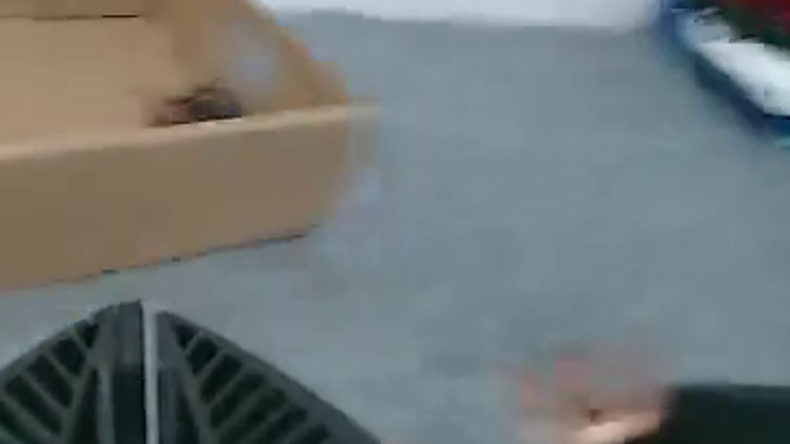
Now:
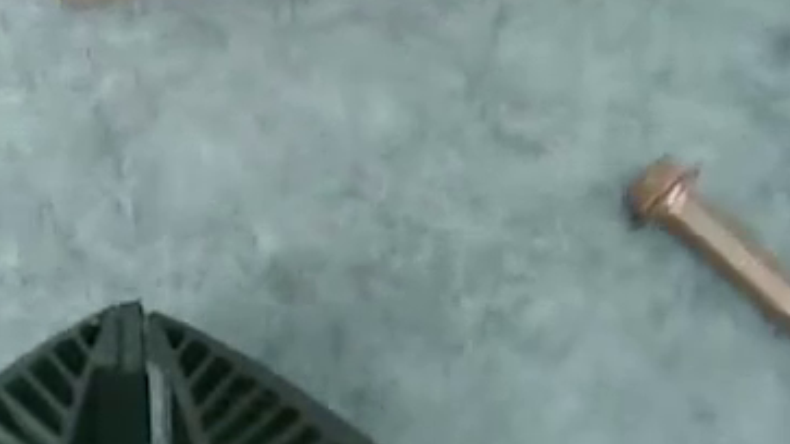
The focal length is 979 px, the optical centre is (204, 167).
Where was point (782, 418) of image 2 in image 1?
out of view
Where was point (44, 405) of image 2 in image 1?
on the gripper
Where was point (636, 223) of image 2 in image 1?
out of view
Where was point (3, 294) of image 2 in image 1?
out of view
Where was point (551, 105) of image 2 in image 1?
hidden
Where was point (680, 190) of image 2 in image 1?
out of view
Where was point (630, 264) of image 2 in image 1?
out of view
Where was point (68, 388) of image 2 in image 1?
on the gripper
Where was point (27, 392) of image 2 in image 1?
on the gripper
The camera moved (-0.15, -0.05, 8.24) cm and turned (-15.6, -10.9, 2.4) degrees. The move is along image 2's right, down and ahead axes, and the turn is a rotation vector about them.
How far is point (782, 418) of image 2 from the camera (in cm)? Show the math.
Match in image 1: out of view, so can't triangulate
Depth ~ 22.3 cm
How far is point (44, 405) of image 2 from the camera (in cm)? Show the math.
Match in image 1: it moves with the camera, so can't triangulate
Depth ~ 10.7 cm
